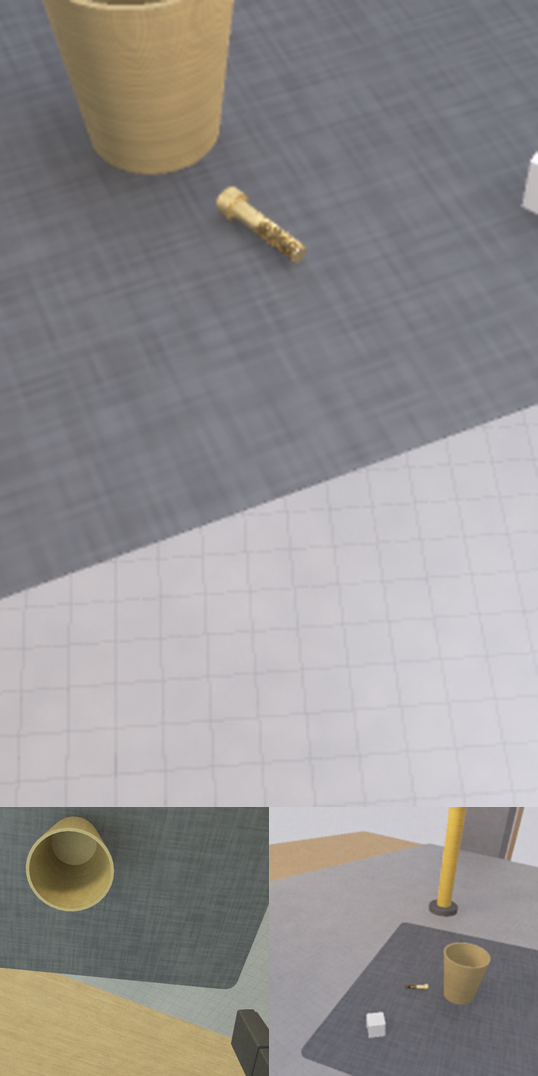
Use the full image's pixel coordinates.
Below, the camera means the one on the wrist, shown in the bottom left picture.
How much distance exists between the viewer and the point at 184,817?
1.389 ft

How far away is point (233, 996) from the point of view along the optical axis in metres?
0.57

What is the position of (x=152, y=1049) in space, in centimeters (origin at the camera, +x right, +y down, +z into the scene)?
(8.2, 51.0, 179.7)

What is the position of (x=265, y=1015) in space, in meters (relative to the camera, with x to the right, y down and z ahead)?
(0.197, 0.111, 0.593)

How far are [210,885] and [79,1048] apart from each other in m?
1.45

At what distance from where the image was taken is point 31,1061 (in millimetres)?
1775

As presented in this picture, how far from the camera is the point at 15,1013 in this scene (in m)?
1.61

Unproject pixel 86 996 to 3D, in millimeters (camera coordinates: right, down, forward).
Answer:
(-207, 234, 1594)

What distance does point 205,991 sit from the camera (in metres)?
0.56

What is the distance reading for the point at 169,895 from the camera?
0.47 meters

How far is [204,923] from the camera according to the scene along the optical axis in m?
0.50

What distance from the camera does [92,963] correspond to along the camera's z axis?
1.685 feet

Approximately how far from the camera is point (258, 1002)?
1.898ft
